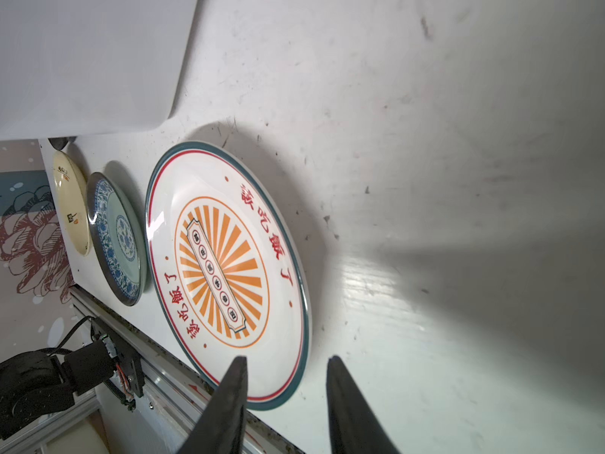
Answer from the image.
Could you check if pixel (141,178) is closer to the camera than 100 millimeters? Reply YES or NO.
NO
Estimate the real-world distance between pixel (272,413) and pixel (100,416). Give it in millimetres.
About 751 millimeters, straight-line.
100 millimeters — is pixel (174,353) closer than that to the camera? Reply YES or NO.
NO
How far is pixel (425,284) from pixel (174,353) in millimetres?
I get 293 millimeters.
